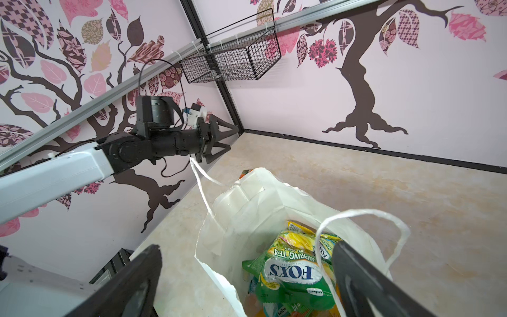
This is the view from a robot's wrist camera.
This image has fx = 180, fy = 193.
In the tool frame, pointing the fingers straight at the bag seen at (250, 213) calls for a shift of 1 centimetre right and 18 centimetres down.
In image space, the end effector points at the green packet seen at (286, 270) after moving down.
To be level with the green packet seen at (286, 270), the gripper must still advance 12 centimetres.
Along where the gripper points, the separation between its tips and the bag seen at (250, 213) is 21 centimetres.
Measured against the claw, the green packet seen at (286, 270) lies right.
